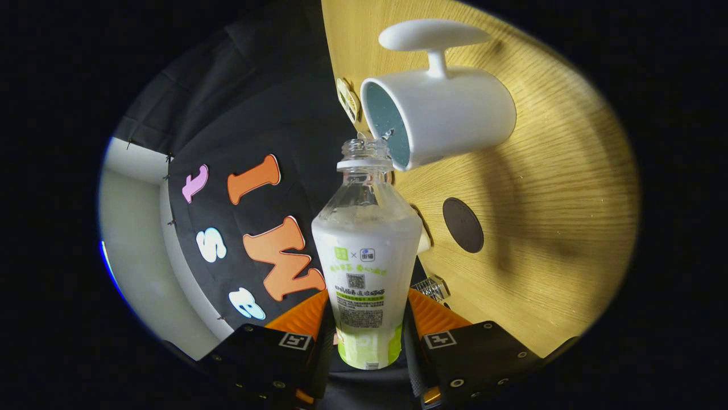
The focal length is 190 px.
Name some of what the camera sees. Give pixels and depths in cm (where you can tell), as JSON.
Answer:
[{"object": "white cup", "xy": [443, 119]}, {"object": "bottle", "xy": [367, 250], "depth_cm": 8.1}, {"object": "dark round coaster", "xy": [463, 224], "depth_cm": 26.5}, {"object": "wooden table", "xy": [540, 239]}]

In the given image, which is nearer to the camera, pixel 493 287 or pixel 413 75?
pixel 413 75

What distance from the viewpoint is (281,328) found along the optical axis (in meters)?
0.074

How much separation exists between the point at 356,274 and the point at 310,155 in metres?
0.703

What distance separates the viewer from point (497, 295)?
0.717 ft

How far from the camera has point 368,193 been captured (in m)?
0.093

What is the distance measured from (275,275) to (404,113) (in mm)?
798

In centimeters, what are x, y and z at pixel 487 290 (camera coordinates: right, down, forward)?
(20.7, 15.5, 24.8)

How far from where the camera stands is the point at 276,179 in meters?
0.684

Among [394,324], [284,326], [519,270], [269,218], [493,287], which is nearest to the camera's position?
[284,326]

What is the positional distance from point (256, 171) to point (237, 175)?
120 millimetres

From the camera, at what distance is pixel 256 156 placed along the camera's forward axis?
27.17 inches

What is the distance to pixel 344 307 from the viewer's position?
9.6 cm

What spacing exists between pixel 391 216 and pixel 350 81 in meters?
0.539

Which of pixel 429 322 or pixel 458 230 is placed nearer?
pixel 429 322

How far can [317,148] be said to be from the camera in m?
0.686

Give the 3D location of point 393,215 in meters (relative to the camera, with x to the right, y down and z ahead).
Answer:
(0.012, 0.002, 0.087)

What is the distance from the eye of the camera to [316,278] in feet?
2.177
